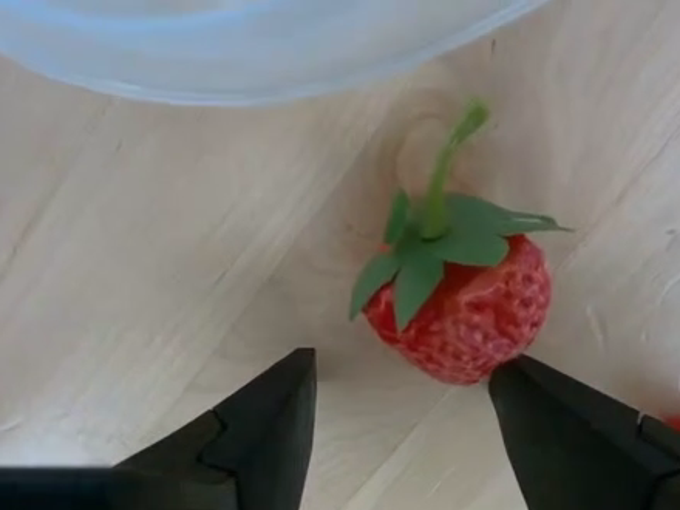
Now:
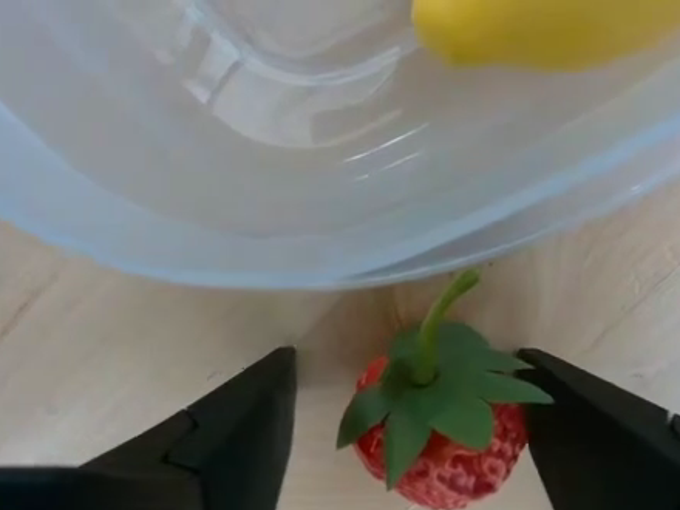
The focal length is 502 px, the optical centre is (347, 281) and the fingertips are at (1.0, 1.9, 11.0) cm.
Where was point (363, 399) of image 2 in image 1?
[372, 266]
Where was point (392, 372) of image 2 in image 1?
[401, 237]
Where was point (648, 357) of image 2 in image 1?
[679, 211]
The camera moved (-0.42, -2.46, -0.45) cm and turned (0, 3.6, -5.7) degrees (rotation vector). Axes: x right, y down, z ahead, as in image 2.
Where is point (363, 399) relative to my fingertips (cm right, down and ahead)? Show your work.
In image 1: (372, 266)
Lens distortion: small
With the camera's turn undone = (372, 266) rotated by (0, -3.6, 5.7) degrees = (342, 267)
Shift in y = 267 - 399 = -132 px
Pixels from centre = 267 - 281 = -14 px
Depth = (focal length · move down - pixels from centre · move ahead) / shift = (502 · (-2.46) - (-14) · (-0.45)) / (-132) = (-1234.92 - 6.3) / (-132) = -1241.22 / (-132) = 9.4 cm
Right of the camera = (x - centre x) · depth / focal length = (363 - 347) · 9.4 / 502 = 0.3 cm
Down from the camera = (y - centre y) · depth / focal length = (399 - 281) · 9.4 / 502 = 2.2 cm
From the fingertips = (right, down, depth) - fingertips = (0.3, 2.2, 9.4) - (1.0, 1.9, 11.0) = (-0.7, 0.3, -1.6) cm
Between the fingers? yes
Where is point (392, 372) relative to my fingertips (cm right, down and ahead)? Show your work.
In image 1: (401, 237)
Lens distortion: small
With the camera's turn undone = (401, 237) rotated by (0, -3.6, 5.7) degrees = (373, 241)
Shift in y = 241 - 372 = -131 px
Pixels from centre = 241 - 281 = -40 px
Depth = (focal length · move down - pixels from centre · move ahead) / shift = (502 · (-2.46) - (-40) · (-0.45)) / (-131) = (-1234.92 - 18) / (-131) = -1252.92 / (-131) = 9.6 cm
Right of the camera = (x - centre x) · depth / focal length = (392 - 347) · 9.6 / 502 = 0.9 cm
Down from the camera = (y - centre y) · depth / focal length = (372 - 281) · 9.6 / 502 = 1.7 cm
From the fingertips = (right, down, depth) - fingertips = (0.9, 1.7, 9.6) - (1.0, 1.9, 11.0) = (-0.1, -0.2, -1.4) cm
Between the fingers? yes
